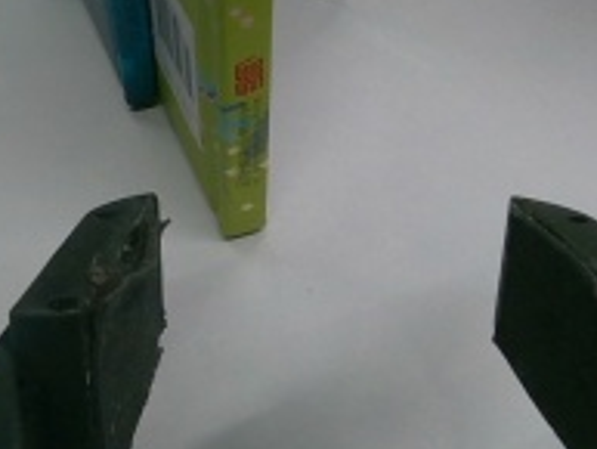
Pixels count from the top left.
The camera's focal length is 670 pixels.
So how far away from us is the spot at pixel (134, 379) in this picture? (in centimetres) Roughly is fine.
9

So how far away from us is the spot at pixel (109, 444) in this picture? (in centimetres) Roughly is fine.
8

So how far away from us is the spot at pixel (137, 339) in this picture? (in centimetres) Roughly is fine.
9

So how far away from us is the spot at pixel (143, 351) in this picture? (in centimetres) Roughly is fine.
9

